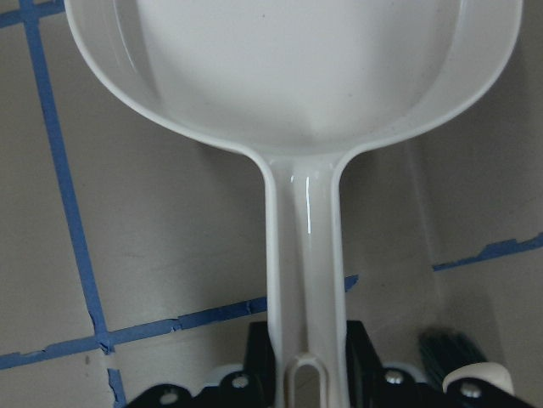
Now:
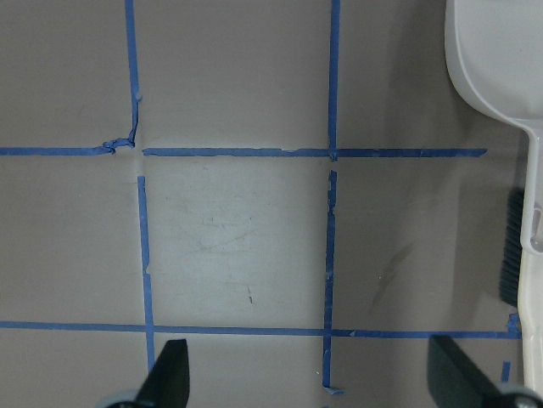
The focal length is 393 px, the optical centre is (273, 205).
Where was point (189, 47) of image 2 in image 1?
out of view
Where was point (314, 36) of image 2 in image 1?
[24, 165]
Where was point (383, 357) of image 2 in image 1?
out of view
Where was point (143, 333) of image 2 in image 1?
out of view
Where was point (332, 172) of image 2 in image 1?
[112, 372]
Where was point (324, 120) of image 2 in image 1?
[76, 291]
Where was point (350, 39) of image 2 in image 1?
[83, 156]
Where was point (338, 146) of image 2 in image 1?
[110, 328]
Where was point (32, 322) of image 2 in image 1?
out of view
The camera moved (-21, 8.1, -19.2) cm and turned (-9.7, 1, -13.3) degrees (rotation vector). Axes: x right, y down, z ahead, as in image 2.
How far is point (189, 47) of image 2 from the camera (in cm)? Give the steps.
In image 1: out of view, so can't triangulate
Estimated depth ~ 46.0 cm
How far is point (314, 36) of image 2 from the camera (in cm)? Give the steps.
In image 1: (24, 165)
Lens distortion: small
Corrected for the turn = (24, 165) rotated by (9.7, -1, 13.3) degrees = (27, 34)
Disparity in x = 27 - 314 = -287 px
Pixels from centre = 27 - 273 = -246 px
Depth = (focal length * move right - pixels from centre * move ahead) / disparity = (393 * (-21) - (-246) * (-19.2)) / (-287) = (-8253 - 4723.2) / (-287) = -12976.2 / (-287) = 45.2 cm
